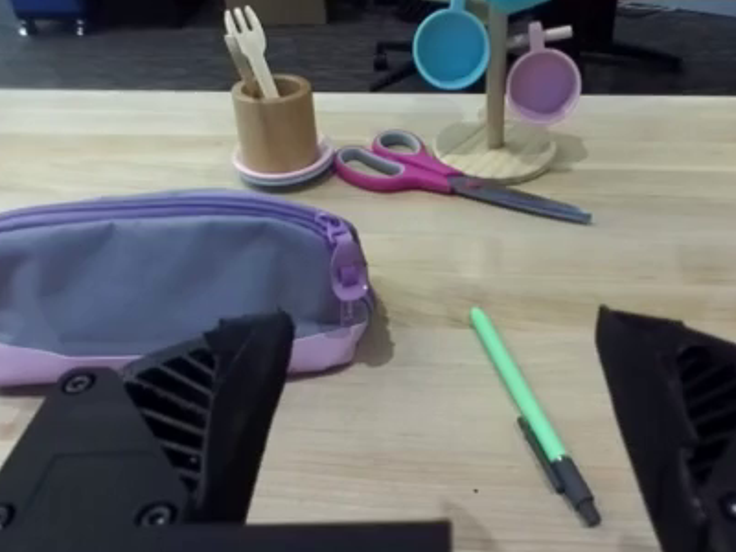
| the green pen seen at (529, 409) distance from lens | 33.8 centimeters |
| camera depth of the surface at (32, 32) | 334.7 centimeters |
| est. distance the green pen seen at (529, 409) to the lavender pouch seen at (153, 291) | 19.8 centimeters |
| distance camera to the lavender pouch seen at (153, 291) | 34.9 centimeters |
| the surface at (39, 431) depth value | 13.3 centimeters |
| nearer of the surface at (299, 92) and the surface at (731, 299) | the surface at (731, 299) |
